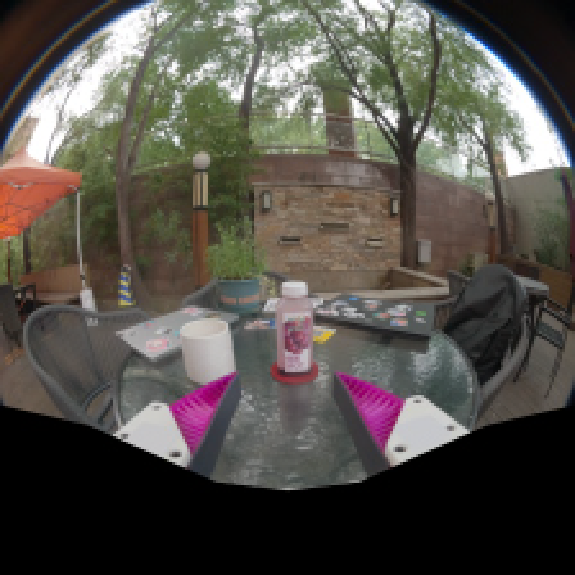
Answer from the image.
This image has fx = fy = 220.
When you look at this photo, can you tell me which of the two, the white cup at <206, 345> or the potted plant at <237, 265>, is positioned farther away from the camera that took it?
That's the potted plant.
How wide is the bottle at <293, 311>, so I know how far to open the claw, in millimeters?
Maybe 55 mm.
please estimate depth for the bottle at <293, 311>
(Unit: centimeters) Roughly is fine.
I'd say 36 cm.
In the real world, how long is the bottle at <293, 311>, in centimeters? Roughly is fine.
around 16 cm
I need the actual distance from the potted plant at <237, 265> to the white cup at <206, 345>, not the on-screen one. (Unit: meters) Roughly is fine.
Just about 0.39 m.
